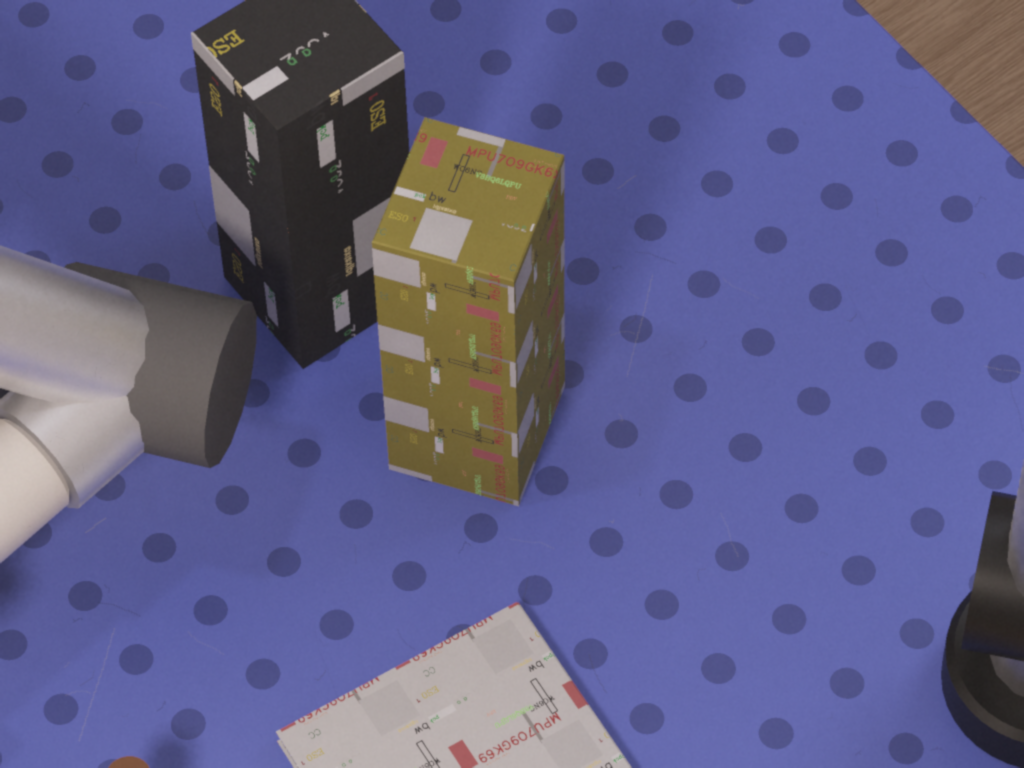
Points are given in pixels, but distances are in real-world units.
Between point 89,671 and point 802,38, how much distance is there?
52.5cm

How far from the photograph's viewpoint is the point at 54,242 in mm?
2118

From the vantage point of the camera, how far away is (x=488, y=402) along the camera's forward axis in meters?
1.95

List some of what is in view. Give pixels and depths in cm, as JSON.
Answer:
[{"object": "box", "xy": [471, 309], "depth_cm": 188.5}]

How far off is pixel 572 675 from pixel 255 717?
0.16 metres

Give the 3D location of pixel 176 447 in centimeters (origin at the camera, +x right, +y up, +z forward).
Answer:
(-15.7, -3.0, 190.1)

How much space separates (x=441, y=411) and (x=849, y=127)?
12.31 inches

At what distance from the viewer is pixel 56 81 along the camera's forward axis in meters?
2.17

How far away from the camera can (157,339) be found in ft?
6.19

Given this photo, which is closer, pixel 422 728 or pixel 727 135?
pixel 422 728

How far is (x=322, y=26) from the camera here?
1.92 metres

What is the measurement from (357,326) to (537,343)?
0.15 m

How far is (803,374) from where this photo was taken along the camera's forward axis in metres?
2.07

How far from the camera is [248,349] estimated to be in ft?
6.37

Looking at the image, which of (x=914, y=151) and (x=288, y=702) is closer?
(x=288, y=702)

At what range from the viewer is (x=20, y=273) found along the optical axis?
1839 millimetres

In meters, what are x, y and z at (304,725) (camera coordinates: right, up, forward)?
(-0.100, -0.165, 1.958)
